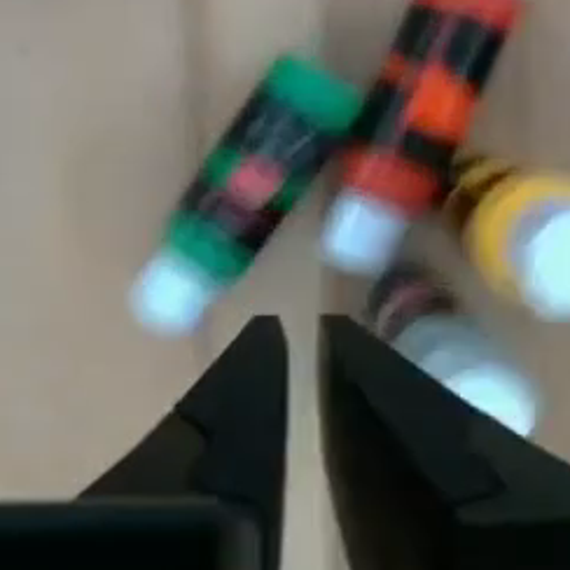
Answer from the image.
[request] If a robot asked for the rightmost of the green paint bottle at (276, 146) and the orange-and-black paint bottle at (412, 127) picked the green paint bottle at (276, 146), did it make a mistake?
(1) no
(2) yes
[reply] 2
[request] Which way should the camera turn, left or right, for the orange-and-black paint bottle at (412, 127) to still be visible after whatever is at the centre of the current view has left the frame?
(1) right
(2) left
[reply] 1
[request] Loading items starting from the right side of the image, is the white cap at (365, 223) loaded after or before the green paint bottle at (276, 146)?
(1) after
(2) before
[reply] 2
